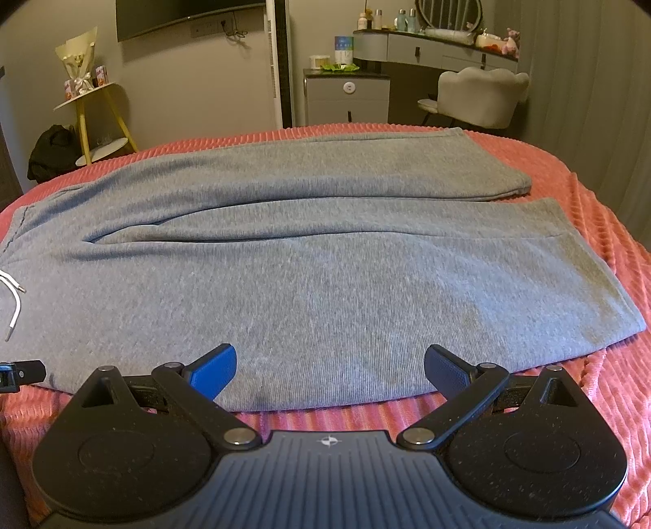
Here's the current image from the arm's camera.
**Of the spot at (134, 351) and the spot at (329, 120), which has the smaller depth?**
the spot at (134, 351)

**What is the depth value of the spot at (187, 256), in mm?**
285 millimeters

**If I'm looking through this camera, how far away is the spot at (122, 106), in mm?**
1441 millimeters

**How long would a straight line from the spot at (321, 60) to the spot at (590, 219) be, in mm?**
1546 millimeters

